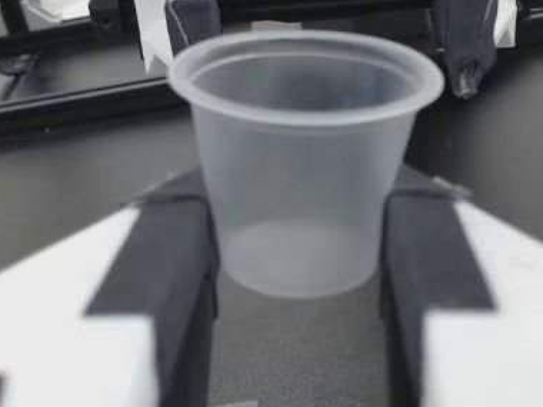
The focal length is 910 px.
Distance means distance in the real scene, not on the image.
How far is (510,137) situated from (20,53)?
1.615ft

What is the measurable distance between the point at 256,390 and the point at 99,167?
275 mm

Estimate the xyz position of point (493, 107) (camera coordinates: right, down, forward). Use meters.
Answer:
(0.140, -0.060, 0.572)

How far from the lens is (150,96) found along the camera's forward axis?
0.681 m

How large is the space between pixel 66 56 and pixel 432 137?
15.71 inches

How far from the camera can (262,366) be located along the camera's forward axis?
393 millimetres

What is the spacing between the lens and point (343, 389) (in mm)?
370

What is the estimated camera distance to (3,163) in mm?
650

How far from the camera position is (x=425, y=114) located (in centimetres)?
58.4

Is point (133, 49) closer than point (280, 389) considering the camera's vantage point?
No

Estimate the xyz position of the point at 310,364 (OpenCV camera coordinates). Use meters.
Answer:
(0.017, 0.069, 0.388)

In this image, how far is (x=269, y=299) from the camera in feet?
1.427

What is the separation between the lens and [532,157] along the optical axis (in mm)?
507

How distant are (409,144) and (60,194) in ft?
0.732

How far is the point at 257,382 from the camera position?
38.5cm

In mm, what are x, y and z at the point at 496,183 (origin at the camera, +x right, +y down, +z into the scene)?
(121, -11, 489)

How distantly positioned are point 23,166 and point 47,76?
0.538ft

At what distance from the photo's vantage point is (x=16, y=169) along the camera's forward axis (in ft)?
2.088

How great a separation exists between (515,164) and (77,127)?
0.333 m

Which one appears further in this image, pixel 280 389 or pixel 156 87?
pixel 156 87
